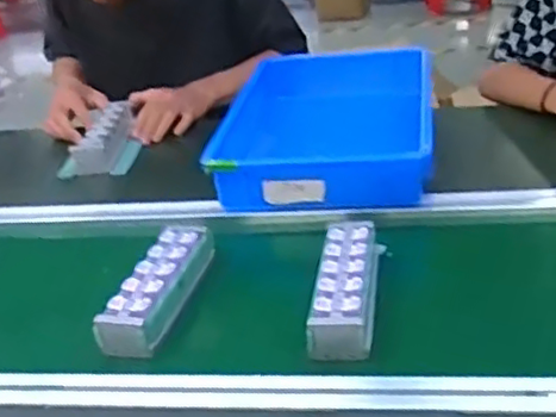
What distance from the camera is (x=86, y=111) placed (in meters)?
1.37

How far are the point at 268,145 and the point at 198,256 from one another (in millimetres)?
319

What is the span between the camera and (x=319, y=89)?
1292 mm

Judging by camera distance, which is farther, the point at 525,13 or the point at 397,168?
the point at 525,13

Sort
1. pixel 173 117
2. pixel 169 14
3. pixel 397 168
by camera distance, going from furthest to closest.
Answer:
1. pixel 169 14
2. pixel 173 117
3. pixel 397 168

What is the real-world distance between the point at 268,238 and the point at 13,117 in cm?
65.7

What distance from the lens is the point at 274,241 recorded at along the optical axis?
1141 millimetres

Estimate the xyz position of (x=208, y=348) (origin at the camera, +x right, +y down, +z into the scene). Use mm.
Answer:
(-108, 218, 1179)

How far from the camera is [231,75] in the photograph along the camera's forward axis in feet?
4.95

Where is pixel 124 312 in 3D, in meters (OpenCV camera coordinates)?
(-0.156, 0.106, 0.772)

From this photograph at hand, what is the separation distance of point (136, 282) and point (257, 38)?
83.0cm

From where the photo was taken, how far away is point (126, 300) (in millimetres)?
791

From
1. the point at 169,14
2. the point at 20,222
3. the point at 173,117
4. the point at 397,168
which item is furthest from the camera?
the point at 169,14

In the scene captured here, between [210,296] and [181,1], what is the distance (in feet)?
1.95

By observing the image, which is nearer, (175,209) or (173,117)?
(175,209)

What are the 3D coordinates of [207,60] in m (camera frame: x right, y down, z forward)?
(-0.142, -0.299, 1.524)

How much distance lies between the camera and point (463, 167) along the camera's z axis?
1.28 metres

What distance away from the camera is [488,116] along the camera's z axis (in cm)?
125.1

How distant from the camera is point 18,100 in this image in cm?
152.2

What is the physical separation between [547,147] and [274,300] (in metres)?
0.51

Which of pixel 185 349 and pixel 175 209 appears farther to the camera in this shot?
pixel 185 349

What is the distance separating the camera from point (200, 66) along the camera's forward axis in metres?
1.53

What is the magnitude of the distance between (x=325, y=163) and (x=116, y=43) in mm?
723
